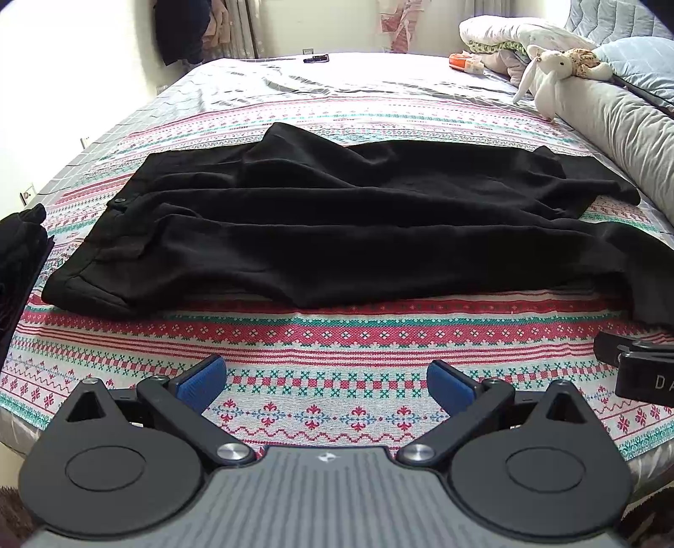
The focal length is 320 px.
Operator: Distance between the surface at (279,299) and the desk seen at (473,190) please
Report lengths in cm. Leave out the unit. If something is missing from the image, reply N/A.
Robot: N/A
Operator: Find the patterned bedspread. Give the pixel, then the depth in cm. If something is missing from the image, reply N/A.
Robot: (328,333), 23.6 centimetres
